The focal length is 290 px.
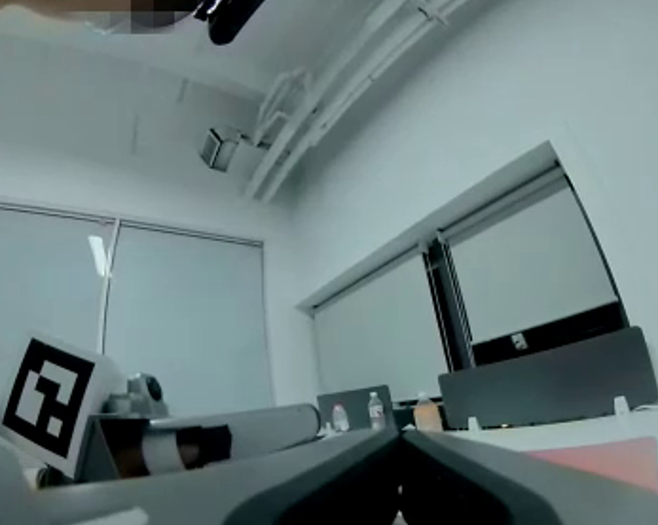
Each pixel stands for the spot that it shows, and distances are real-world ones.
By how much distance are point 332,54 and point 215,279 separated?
1.94 metres

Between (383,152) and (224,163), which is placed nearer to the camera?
(383,152)

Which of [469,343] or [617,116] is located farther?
[469,343]

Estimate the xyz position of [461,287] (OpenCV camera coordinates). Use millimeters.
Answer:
(643, 115, 1290)

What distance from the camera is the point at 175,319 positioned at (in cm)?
190.1

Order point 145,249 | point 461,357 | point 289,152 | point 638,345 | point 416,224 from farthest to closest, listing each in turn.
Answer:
1. point 289,152
2. point 145,249
3. point 416,224
4. point 461,357
5. point 638,345

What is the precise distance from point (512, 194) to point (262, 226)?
78.70 inches

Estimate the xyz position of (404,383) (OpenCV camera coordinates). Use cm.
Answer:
(39.8, 67.0, 144.8)

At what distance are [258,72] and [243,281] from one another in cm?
177.4

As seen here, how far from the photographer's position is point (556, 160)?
0.93 m

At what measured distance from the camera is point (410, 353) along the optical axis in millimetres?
1448

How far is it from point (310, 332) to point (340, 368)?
18.01 inches

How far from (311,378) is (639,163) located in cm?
230.9

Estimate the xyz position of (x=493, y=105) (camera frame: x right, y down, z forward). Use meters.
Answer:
(0.704, -0.743, 1.083)

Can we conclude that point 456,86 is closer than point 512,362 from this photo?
No

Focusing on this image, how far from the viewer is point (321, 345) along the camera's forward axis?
222.7 centimetres

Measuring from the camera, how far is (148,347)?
1738 millimetres

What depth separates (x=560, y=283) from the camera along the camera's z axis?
34.94 inches

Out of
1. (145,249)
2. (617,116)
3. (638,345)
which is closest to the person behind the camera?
(638,345)

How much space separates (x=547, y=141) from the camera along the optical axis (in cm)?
85.2

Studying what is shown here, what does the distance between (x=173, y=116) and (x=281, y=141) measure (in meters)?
1.30

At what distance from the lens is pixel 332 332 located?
2.10 m

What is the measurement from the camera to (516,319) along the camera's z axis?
40.18 inches
